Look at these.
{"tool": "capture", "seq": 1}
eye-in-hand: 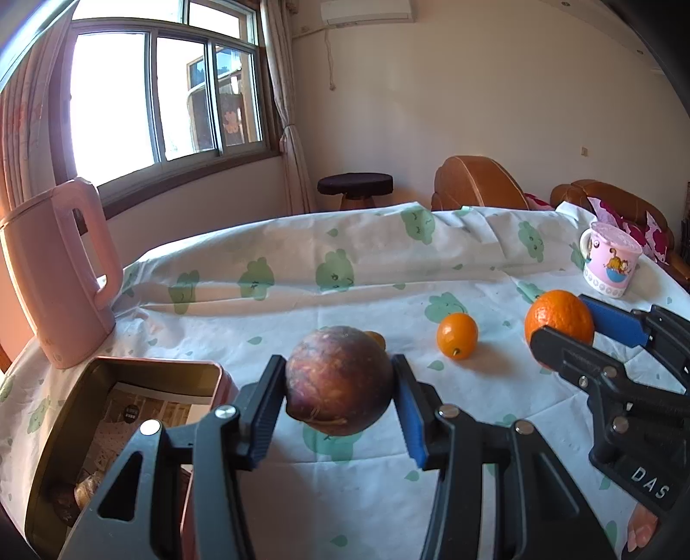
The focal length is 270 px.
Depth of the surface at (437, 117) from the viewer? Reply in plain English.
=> Approximately 1.807 m.
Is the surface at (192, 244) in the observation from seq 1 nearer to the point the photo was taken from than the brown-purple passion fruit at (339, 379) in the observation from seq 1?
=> No.
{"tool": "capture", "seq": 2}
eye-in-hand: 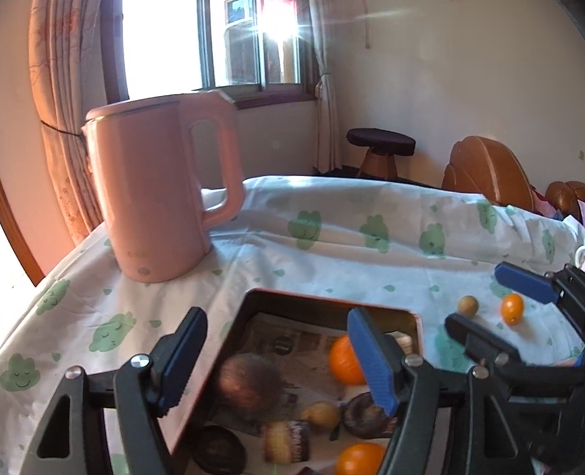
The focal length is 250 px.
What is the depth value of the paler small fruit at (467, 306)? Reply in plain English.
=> Maybe 0.217 m.
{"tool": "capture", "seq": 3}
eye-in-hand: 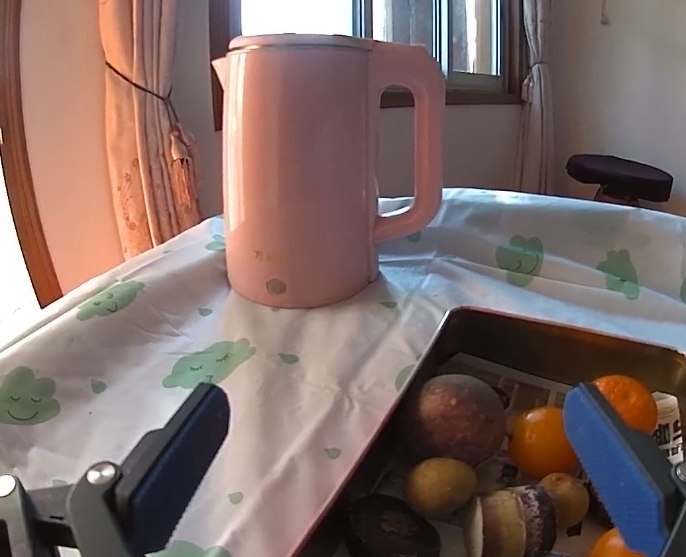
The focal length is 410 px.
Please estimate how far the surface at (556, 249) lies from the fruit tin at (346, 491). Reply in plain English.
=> It comes to 0.304 m.
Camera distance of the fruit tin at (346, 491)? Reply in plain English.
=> That's 0.137 m.
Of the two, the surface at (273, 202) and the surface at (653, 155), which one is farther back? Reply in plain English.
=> The surface at (653, 155) is farther.
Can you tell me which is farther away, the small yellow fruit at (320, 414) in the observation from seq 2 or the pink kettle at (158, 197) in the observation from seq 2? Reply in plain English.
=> The pink kettle is the more distant one.
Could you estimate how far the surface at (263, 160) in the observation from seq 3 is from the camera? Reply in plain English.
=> I'd say 0.294 m.
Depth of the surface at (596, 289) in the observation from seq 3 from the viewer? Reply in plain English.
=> Estimated at 0.299 m.
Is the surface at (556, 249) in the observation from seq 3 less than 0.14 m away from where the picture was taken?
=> No.
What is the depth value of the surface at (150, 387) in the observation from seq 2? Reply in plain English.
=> The camera is 0.060 m from the surface at (150, 387) in the observation from seq 2.
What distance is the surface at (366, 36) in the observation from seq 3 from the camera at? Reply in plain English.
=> 1.249 m or so.
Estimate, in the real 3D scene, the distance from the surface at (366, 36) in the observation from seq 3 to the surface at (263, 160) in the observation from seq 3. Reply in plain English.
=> Roughly 1.230 m in a straight line.
